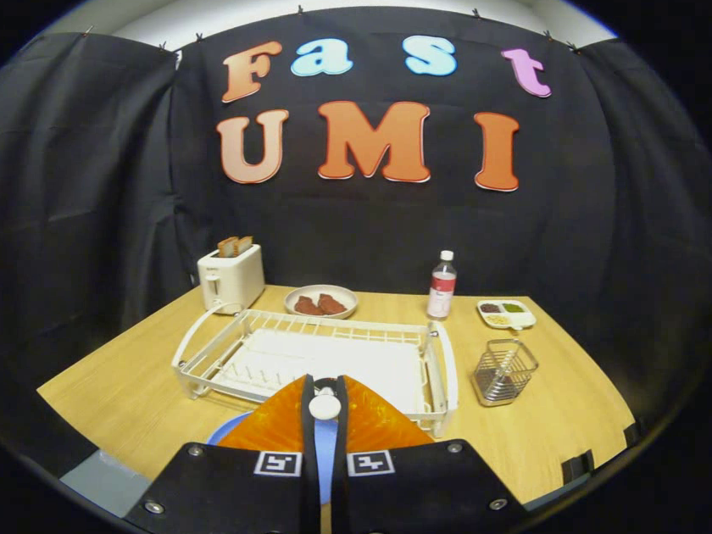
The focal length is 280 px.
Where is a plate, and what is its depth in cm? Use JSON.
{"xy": [313, 290], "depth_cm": 80.1}
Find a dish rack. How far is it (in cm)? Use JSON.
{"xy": [271, 347], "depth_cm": 52.0}
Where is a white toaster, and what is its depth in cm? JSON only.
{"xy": [230, 275], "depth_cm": 62.7}
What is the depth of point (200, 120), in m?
0.845
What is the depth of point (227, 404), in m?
0.350
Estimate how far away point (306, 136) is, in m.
0.802
